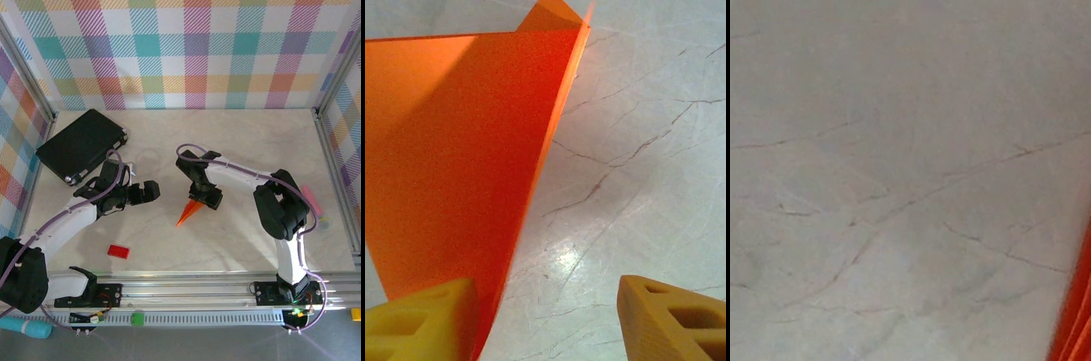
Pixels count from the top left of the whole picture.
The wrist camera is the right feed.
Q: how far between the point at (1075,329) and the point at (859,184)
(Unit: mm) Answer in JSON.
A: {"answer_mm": 108}
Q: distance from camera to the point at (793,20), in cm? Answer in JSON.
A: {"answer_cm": 18.9}
